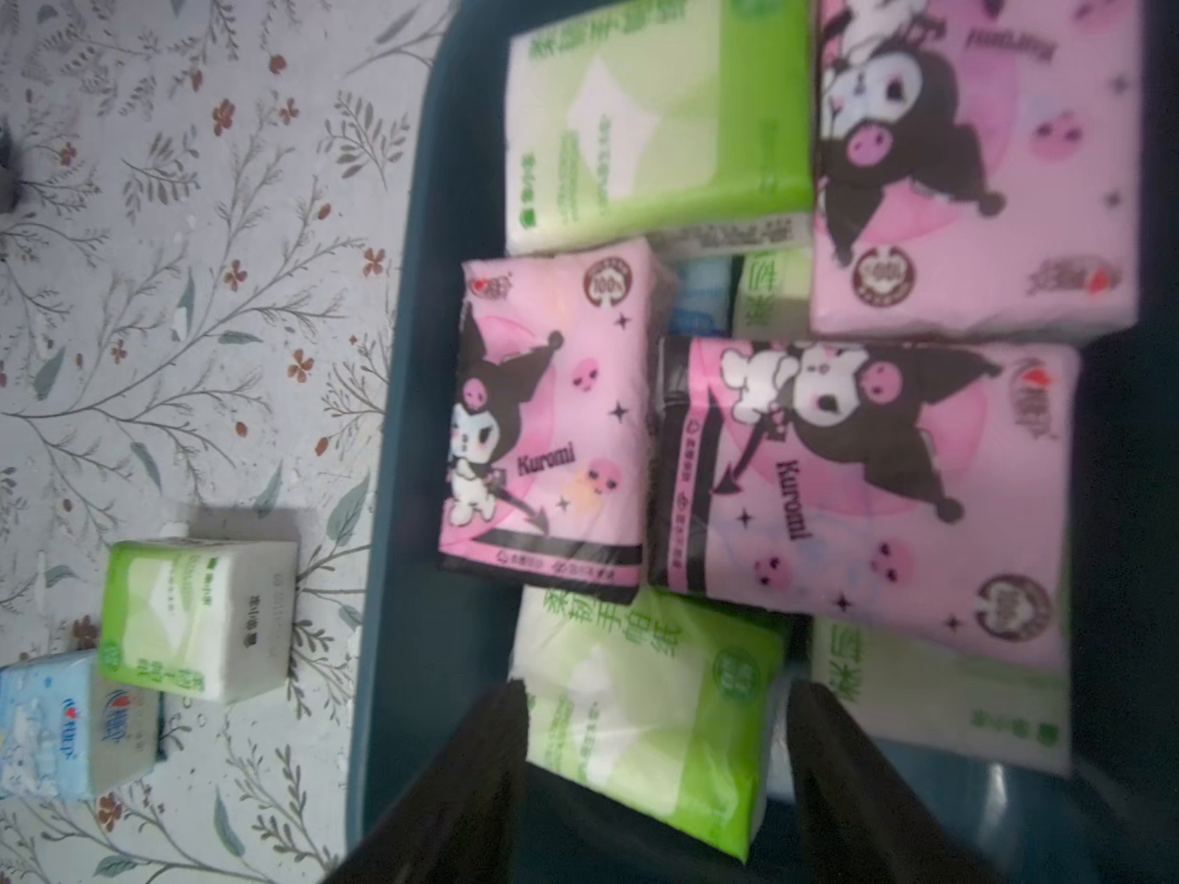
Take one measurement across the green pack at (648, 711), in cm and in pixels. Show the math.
Actual size ≈ 6.9 cm
Edges: (512, 672), (763, 744)
Size in pixels = √((763 - 512)² + (744 - 672)²) = 261 px
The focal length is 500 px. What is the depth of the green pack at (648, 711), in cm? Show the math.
Distance = focal length × actual size / size in pixels = 500 × 6.9 / 261 = 13.2 cm
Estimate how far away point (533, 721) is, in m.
0.134
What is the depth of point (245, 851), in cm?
20.4
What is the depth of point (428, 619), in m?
0.120
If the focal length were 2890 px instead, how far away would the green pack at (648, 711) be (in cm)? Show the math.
Distance = focal length × actual size / size in pixels = 2890 × 6.9 / 261 = 76.4 cm
